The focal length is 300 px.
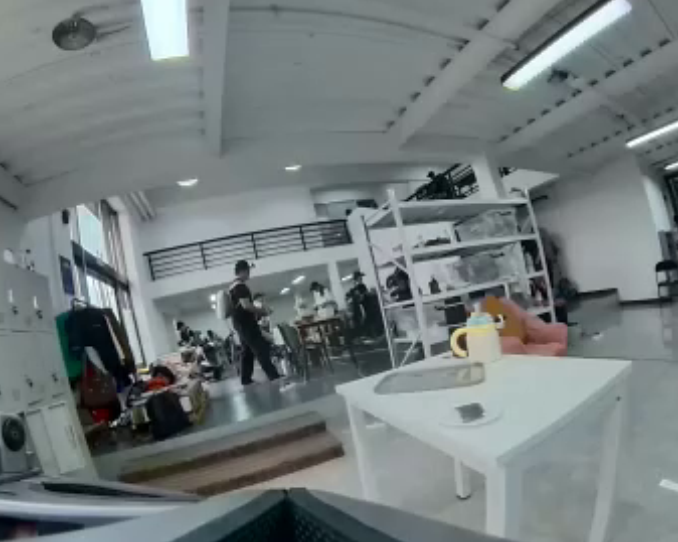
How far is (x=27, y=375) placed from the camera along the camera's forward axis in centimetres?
111.4

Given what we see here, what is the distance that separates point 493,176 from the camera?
394.7cm

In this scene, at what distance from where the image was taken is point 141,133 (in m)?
2.193

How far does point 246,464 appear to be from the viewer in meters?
1.801

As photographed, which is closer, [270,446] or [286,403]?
[270,446]

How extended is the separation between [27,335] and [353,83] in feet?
9.935

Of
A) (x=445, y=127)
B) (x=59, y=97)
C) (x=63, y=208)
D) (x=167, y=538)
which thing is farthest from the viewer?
(x=445, y=127)

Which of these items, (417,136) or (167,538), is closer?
(167,538)

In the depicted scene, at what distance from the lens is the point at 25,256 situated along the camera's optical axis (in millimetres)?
1512

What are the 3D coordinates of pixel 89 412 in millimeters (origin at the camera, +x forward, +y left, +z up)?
(1964, 2217, -1169)

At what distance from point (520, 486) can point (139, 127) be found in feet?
9.797

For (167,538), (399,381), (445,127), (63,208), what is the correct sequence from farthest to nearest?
1. (445,127)
2. (63,208)
3. (399,381)
4. (167,538)

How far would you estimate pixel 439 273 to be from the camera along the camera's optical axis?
324.2cm

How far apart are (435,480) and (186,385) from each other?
2.497m

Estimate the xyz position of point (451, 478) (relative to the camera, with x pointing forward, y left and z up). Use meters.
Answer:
(1.423, -0.672, -1.114)

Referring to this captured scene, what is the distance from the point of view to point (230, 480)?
160.6 centimetres

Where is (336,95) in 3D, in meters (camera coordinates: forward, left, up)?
(2.630, -0.013, 1.551)

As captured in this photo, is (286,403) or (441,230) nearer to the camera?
(286,403)

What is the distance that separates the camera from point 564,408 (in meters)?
0.533

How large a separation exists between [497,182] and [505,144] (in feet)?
2.081

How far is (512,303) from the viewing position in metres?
2.592

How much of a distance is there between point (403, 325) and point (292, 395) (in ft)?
4.448

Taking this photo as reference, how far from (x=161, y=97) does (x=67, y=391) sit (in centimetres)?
221.6
